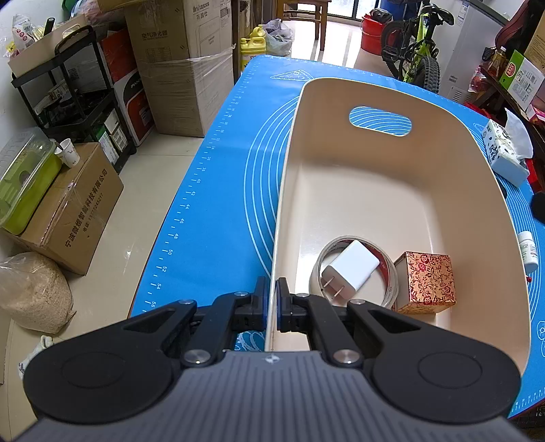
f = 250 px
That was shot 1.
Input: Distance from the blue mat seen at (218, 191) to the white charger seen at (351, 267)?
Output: 175 mm
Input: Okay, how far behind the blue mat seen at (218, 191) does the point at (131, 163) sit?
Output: About 639 mm.
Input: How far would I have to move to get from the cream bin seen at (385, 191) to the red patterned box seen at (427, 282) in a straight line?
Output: 143 mm or so.
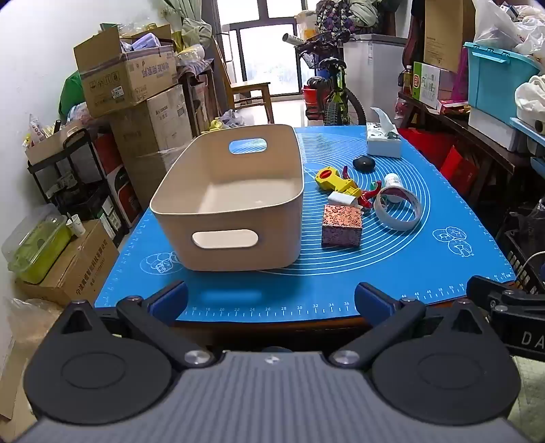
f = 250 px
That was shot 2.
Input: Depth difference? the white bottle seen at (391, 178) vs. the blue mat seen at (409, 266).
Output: It's 118 mm farther away.
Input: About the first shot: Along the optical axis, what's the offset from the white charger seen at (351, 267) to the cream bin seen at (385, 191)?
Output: 81 mm.
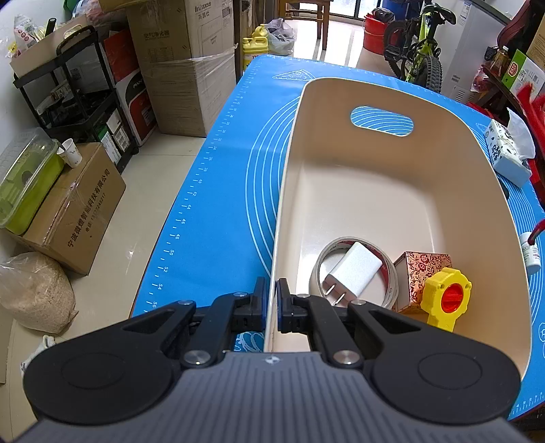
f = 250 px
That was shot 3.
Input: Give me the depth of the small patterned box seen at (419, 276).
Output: Its depth is about 205 mm.
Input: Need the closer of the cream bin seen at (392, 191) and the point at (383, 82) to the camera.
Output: The cream bin seen at (392, 191) is closer to the camera.
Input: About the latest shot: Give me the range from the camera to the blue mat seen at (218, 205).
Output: About 289 mm.
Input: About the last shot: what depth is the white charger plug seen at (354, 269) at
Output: About 225 mm from the camera.
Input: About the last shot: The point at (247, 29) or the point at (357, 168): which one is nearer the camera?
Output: The point at (357, 168), it seems.
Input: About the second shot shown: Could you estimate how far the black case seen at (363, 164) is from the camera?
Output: The black case seen at (363, 164) sits about 537 mm away.
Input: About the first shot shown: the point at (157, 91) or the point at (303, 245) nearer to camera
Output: Going with the point at (303, 245).
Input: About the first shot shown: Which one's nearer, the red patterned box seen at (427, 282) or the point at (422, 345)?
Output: The point at (422, 345) is the nearer one.
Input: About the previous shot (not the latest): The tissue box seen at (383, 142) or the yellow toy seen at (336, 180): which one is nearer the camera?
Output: It looks like the yellow toy is nearer.
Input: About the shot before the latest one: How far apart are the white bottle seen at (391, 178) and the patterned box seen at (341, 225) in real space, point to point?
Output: I get 178 mm.
